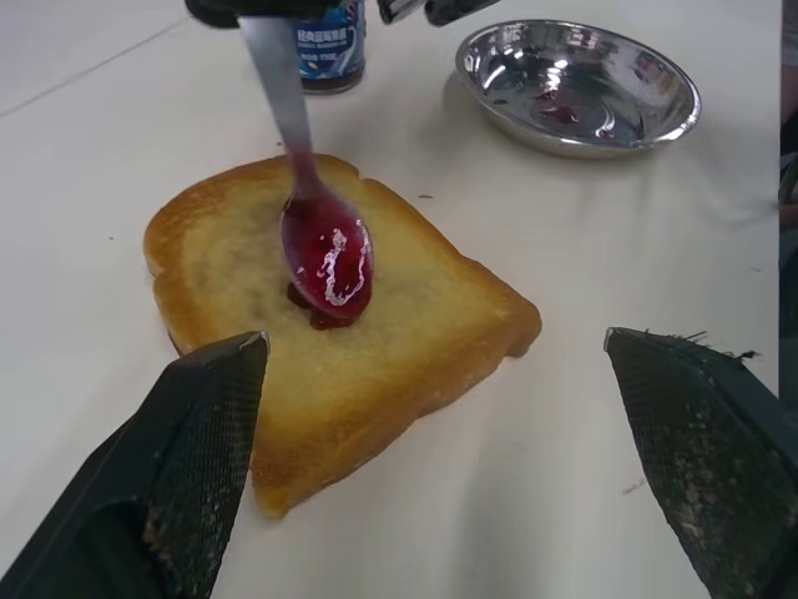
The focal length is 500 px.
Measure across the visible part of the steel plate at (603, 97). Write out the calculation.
True size ≈ 13.7 cm
Endpoints: (455, 60), (697, 121)
Size in pixels = √((697 − 455)² + (121 − 60)²) = 250 px
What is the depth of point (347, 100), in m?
0.29
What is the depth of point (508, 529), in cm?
15.2
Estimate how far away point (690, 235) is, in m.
0.24
